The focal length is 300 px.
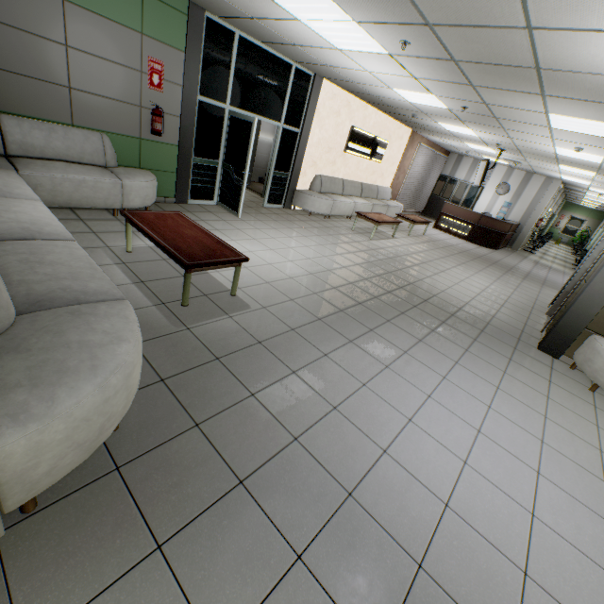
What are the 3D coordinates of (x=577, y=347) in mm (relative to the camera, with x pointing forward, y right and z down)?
(4551, 4145, 690)

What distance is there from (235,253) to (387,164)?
34.0ft

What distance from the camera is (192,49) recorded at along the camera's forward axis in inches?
207

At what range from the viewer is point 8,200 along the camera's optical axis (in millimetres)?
2924

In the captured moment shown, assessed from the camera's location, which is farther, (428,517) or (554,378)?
(554,378)

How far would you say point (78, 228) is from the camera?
13.7 feet

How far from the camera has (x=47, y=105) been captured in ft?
14.3

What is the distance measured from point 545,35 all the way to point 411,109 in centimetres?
572

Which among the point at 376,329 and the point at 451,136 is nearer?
the point at 376,329

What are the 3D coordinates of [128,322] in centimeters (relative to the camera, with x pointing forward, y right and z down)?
(190, -109, 13)

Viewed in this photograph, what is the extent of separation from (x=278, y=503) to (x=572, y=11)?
166 inches

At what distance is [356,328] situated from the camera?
3.85 m

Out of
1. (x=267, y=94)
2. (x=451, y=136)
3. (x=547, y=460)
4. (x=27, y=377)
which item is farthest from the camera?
(x=451, y=136)

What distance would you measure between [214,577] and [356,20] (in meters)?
5.41

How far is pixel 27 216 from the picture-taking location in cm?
270

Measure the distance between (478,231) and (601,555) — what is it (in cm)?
1262

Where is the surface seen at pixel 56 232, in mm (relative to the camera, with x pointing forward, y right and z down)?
(2652, -2159, -609)

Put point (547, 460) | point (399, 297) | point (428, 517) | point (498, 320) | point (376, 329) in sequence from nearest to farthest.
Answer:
point (428, 517) < point (547, 460) < point (376, 329) < point (399, 297) < point (498, 320)

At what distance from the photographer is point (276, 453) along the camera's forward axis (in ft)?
6.79

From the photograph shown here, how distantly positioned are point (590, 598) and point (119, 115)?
752 cm

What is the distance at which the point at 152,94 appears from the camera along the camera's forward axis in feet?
17.1

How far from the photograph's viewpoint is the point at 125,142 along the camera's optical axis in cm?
526

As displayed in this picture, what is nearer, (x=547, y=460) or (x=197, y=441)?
(x=197, y=441)
